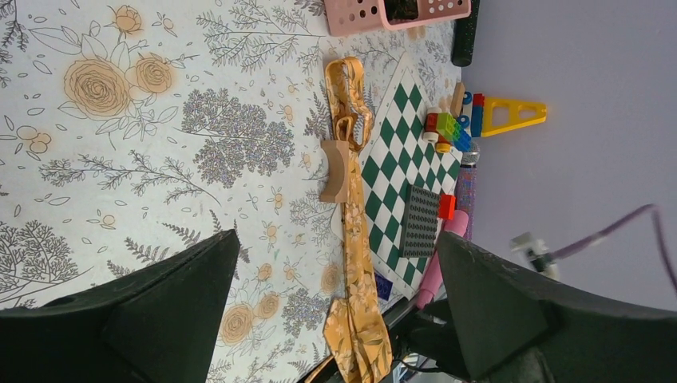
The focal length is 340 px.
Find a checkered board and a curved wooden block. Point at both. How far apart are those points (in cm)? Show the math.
Checkered board: pixel (402, 163), depth: about 58.4 cm
Curved wooden block: pixel (334, 193), depth: about 41.9 cm
Difference in the image plane: about 12.4 cm
Depth difference = 58.4 - 41.9 = 16.5 cm
Straight-line distance = sqrt(difference in the image plane^2 + depth difference^2) = sqrt(12.4^2 + 16.5^2) = 20.6 cm
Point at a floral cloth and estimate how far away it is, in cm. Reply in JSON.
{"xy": [165, 119], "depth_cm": 27.4}
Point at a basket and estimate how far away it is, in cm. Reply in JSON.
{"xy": [356, 16], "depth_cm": 38.9}
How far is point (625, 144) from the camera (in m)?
0.652
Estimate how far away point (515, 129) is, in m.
0.759
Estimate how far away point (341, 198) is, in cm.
42.1
